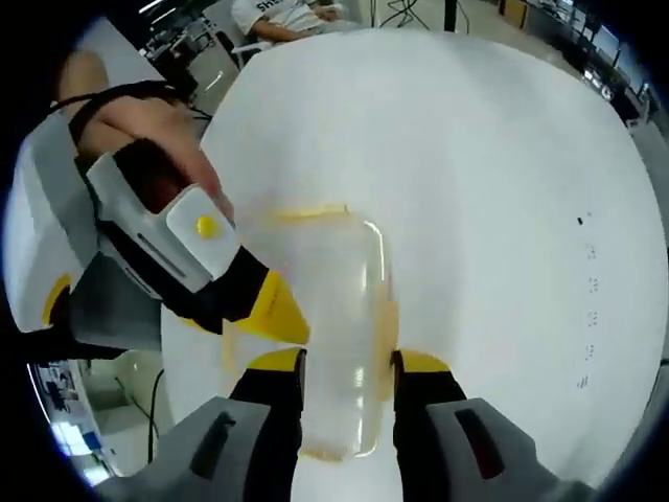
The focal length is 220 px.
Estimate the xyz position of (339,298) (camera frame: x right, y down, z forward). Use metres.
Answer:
(-0.003, 0.041, 0.201)

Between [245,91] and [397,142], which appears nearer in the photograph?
[397,142]

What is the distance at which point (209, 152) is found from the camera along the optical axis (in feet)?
0.964

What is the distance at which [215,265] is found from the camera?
0.065m

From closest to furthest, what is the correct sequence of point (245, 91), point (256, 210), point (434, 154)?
1. point (434, 154)
2. point (256, 210)
3. point (245, 91)

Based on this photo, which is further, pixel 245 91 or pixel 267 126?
pixel 245 91

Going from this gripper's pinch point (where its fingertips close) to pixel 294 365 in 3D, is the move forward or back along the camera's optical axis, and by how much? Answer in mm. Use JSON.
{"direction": "back", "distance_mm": 39}

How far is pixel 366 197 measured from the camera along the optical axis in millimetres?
217

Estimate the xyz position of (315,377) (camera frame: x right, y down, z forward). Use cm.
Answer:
(-2.6, 11.8, 19.0)

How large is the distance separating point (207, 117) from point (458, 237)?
47.2 cm

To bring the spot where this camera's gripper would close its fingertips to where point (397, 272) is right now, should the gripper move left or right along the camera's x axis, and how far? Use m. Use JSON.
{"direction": "right", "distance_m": 0.039}

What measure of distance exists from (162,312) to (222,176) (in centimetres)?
22.9

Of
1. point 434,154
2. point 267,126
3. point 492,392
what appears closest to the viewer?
point 492,392

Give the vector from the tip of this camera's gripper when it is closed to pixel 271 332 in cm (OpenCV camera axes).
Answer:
(-4.3, -2.1, -3.7)

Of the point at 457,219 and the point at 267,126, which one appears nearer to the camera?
the point at 457,219

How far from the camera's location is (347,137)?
235 mm

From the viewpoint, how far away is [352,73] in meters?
0.268

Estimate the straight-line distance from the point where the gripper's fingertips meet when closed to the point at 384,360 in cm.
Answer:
7.2

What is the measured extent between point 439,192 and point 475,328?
0.136 metres

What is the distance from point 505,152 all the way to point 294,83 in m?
0.342

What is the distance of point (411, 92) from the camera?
23.8cm

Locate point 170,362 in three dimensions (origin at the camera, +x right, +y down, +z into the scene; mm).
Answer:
(-262, 165, 233)

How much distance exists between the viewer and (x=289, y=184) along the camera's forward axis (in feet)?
0.786

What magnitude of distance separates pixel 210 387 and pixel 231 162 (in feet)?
1.017

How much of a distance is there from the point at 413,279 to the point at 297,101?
29.7cm

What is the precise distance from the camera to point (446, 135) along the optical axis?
214 mm

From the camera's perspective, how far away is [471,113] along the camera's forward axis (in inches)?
8.43
